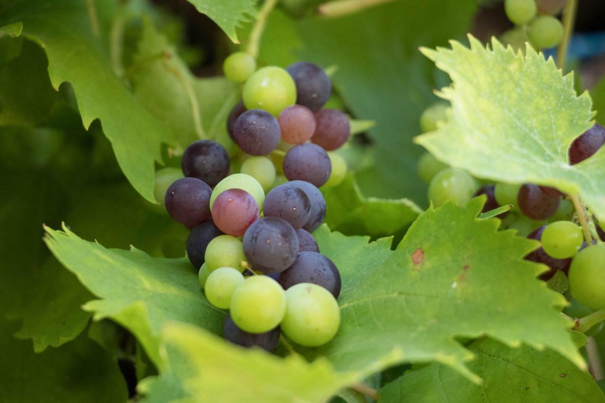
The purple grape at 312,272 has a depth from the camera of 24.3 cm.
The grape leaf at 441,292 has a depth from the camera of 23.2 cm.
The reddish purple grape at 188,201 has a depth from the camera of 26.4 cm.
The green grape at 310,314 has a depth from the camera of 22.8 cm.
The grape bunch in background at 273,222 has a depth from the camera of 24.2 cm.
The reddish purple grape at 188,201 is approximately 1.4 cm in width.
